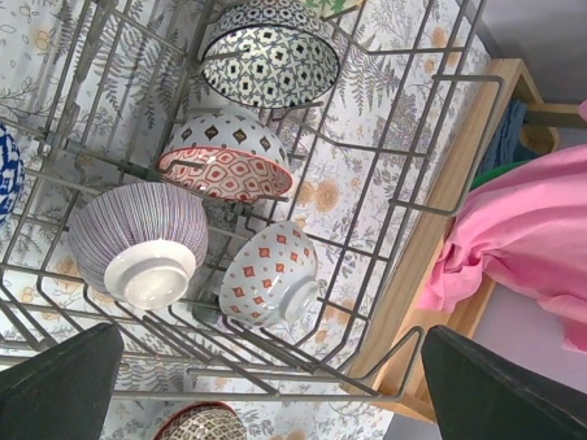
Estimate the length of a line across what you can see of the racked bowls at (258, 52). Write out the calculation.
Actual span ≈ 10.9 cm
Opposite edges: (204, 52), (337, 52)
Apparent span = 337 - 204 = 133 px
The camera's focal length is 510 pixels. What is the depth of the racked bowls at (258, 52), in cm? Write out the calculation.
Distance from the camera = focal length · actual span / apparent span = 510 · 10.9 / 133 = 41.8 cm
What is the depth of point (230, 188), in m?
0.461
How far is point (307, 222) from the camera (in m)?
0.631
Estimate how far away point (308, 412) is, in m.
0.737
